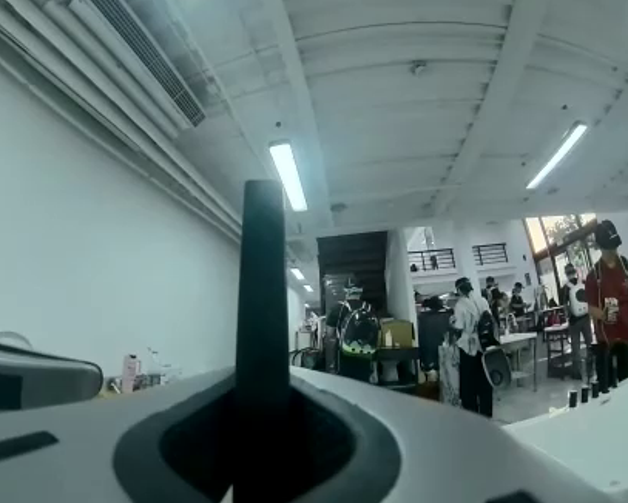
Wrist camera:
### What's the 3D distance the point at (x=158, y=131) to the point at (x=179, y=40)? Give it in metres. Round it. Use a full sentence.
The straight-line distance between the point at (x=158, y=131) and the point at (x=179, y=40) is 0.7 m.

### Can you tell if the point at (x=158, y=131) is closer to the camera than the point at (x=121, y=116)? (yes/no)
no

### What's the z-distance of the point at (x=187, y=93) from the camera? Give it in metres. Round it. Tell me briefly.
The point at (x=187, y=93) is at a depth of 1.3 m.

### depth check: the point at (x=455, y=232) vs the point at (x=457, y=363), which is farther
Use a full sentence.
In this photo, of the point at (x=455, y=232) and the point at (x=457, y=363), the more distant one is the point at (x=455, y=232).

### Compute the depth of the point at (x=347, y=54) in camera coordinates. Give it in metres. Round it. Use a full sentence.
The estimated depth of the point at (x=347, y=54) from the camera is 1.4 m.

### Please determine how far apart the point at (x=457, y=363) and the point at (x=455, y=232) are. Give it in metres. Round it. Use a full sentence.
The point at (x=457, y=363) and the point at (x=455, y=232) are 1.9 m apart.

